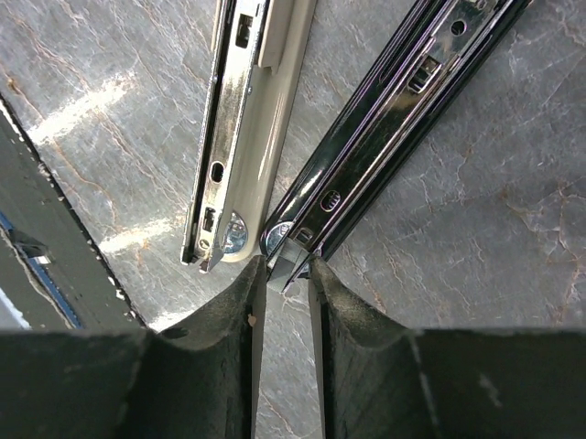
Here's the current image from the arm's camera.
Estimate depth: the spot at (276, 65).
14.0 centimeters
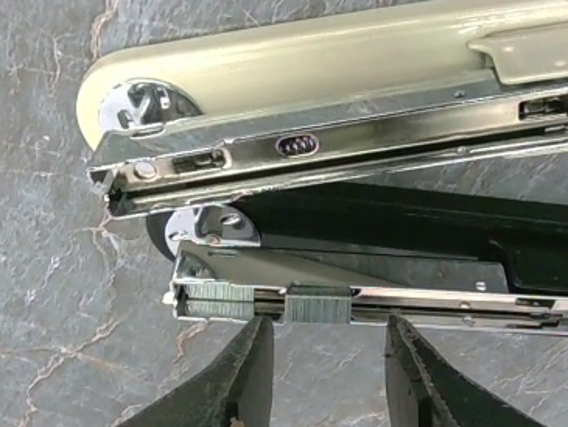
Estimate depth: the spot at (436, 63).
14.3 centimeters
